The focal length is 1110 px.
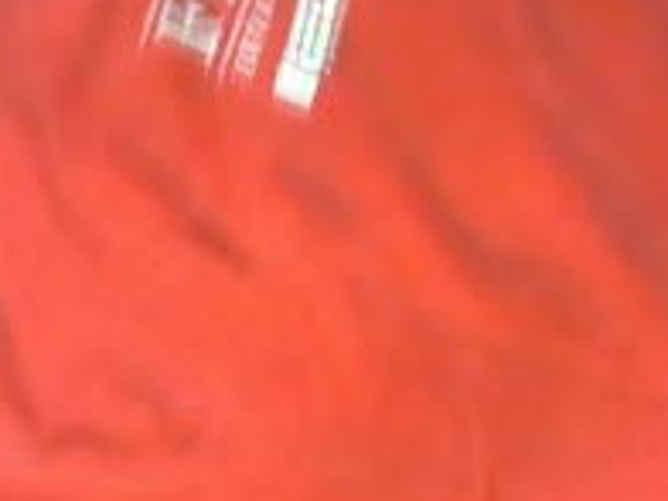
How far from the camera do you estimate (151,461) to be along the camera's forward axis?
0.358m

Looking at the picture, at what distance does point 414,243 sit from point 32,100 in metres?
0.134

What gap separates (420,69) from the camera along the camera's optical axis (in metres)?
0.381

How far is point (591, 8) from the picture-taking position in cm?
39.7

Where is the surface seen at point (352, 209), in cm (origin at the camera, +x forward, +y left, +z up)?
(37.5, -0.5, 1.3)

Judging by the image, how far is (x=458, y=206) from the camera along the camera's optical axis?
1.261ft

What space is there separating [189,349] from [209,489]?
4.7 centimetres

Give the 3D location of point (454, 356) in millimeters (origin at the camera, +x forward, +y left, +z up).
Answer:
(384, -41, -37)

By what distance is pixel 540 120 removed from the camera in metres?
0.391

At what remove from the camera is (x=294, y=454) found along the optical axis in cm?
37.0

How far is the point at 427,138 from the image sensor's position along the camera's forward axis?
1.252ft

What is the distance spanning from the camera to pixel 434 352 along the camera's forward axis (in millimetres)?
382

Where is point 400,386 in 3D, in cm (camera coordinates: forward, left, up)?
(37.9, -2.2, -4.7)

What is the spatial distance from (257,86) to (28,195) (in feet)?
0.269

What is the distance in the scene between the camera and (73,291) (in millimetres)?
352

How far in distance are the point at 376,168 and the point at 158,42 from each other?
0.083 m

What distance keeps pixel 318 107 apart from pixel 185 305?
7.8 centimetres
